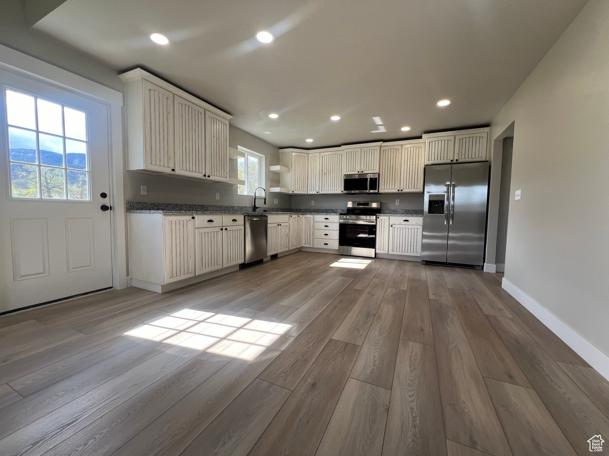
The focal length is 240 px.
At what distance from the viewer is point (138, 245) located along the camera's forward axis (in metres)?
2.67

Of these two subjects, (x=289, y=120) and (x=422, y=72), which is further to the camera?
(x=289, y=120)

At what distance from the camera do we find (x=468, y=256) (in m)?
3.92

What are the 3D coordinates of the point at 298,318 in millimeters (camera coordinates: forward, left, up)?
(1973, 53, -749)

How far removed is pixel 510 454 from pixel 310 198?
5308mm

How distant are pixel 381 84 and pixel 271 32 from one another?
135 cm

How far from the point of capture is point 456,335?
5.75ft

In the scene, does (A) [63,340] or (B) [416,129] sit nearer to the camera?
(A) [63,340]

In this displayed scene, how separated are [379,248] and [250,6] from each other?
4136 mm

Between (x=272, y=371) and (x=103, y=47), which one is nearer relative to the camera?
(x=272, y=371)

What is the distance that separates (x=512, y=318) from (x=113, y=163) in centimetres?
413

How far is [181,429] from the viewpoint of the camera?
3.14 feet

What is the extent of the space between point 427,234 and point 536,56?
2.63 m

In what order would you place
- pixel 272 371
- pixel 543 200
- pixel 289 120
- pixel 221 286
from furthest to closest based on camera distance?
pixel 289 120, pixel 221 286, pixel 543 200, pixel 272 371

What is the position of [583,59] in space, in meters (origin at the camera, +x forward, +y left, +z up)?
(1.68, -1.95, 1.19)

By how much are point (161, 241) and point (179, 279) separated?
489mm

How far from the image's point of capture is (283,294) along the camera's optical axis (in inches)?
101

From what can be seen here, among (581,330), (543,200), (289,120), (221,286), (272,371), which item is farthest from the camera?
(289,120)

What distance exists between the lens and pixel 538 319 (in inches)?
80.4

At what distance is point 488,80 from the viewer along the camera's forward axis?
2584 mm

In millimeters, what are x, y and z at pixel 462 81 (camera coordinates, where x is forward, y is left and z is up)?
(2613, -1721, 1602)

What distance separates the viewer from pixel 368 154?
4.95 m

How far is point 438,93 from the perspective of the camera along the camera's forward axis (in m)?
2.90
